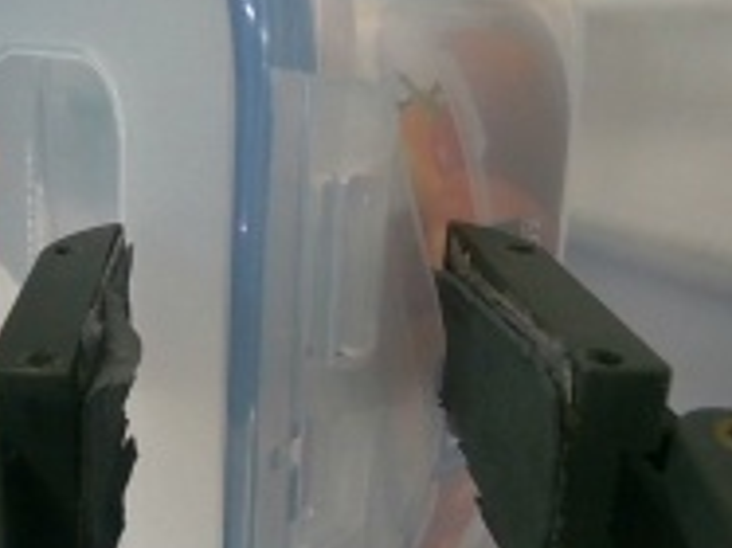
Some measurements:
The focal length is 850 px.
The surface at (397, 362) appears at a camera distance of 10.0 centimetres.
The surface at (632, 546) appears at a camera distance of 7.8 centimetres.
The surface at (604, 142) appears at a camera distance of 20.0 centimetres.
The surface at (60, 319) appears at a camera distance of 7.5 centimetres.
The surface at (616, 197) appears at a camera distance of 19.3 centimetres.
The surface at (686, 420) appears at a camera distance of 7.6 centimetres.
